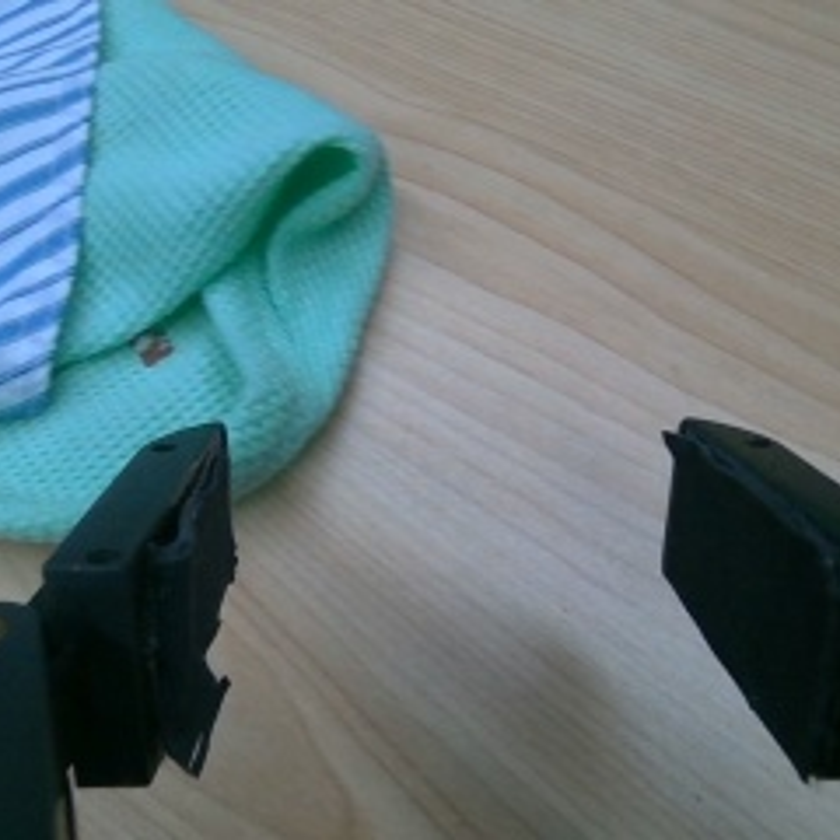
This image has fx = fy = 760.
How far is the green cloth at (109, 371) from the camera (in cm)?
14.6
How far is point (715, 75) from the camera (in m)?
0.197
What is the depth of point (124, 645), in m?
0.065
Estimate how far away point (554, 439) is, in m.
0.144
